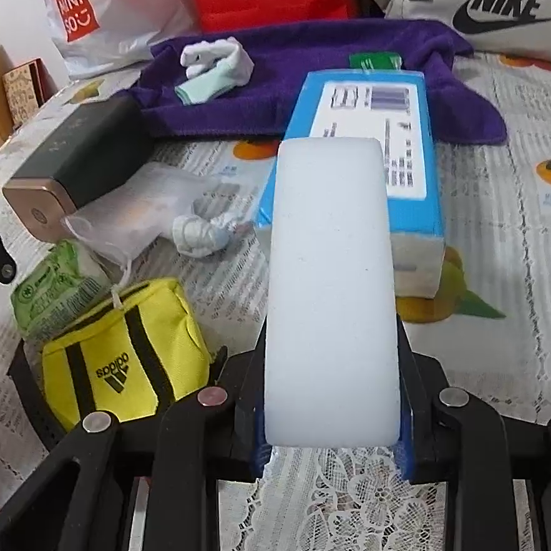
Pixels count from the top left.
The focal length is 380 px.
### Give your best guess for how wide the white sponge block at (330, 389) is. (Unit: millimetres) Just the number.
28

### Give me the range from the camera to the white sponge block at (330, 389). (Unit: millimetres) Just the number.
77

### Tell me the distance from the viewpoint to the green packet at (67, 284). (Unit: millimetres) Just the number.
196

